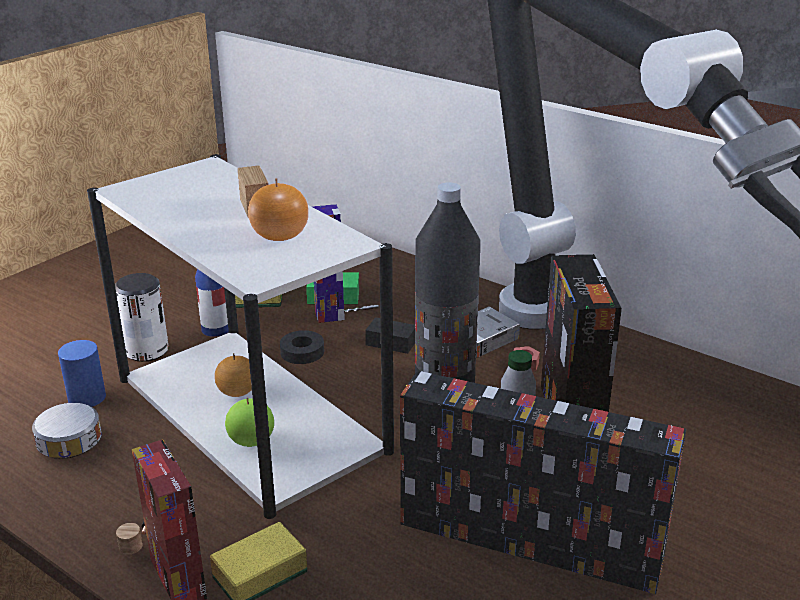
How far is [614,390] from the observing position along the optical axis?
141.4 cm

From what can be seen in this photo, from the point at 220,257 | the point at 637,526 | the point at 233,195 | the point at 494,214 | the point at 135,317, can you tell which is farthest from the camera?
the point at 494,214

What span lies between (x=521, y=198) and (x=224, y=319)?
50.1cm

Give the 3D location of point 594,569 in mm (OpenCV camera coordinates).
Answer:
(217, 300, 1090)

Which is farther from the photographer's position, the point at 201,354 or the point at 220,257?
the point at 201,354

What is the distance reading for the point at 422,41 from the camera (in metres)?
4.858

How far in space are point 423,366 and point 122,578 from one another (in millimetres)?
496

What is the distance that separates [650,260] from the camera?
155.2 centimetres

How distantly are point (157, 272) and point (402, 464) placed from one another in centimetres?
78.8

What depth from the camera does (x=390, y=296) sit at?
3.840 feet

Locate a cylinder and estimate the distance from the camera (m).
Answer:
[82,372], 1.353 m

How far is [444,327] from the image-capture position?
1332mm

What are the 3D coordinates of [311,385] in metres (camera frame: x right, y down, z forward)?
(-0.129, 0.125, 1.429)

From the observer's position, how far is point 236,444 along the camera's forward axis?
1.291 meters

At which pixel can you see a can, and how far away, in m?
[66, 430], 1.279 m

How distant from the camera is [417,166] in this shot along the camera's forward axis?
69.86 inches

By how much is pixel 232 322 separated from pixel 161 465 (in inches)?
20.69

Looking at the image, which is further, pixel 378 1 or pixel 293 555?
pixel 378 1

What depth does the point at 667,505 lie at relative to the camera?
1.012 meters
